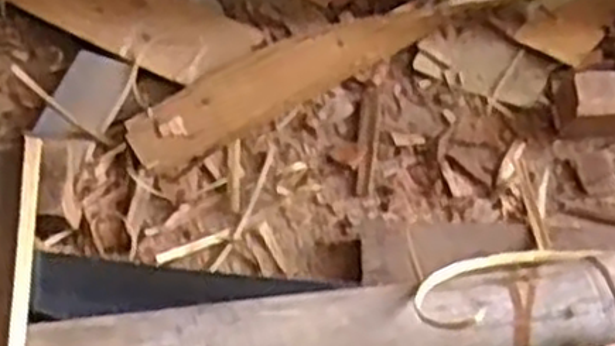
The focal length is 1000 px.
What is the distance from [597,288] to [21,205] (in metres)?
0.427

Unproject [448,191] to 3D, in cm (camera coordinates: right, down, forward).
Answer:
(12.2, 1.6, 86.7)

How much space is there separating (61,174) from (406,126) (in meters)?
0.305

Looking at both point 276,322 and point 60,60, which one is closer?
point 276,322

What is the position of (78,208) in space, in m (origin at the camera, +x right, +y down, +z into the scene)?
(-0.189, 0.029, 0.820)

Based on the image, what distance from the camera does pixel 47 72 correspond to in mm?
921

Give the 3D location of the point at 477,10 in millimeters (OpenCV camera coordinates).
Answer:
(161, -155, 950)

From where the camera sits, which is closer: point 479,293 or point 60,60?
point 479,293

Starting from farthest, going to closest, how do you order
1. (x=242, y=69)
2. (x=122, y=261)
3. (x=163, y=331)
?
(x=242, y=69) > (x=122, y=261) > (x=163, y=331)

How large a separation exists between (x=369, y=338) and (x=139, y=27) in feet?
1.274

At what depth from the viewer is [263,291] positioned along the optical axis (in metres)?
0.773

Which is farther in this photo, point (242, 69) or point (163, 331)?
point (242, 69)

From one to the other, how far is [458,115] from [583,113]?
0.354 feet

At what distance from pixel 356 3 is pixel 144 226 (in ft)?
0.989

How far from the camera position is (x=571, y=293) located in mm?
738

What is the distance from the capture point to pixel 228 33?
3.075ft

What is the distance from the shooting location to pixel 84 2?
3.124 feet

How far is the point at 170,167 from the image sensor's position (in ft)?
2.846

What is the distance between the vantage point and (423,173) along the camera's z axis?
0.876 metres

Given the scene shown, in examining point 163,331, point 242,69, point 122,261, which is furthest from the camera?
point 242,69

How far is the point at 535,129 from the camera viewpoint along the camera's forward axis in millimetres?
896

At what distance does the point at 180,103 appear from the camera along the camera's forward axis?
0.884 m

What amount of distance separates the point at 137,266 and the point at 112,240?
0.047 m
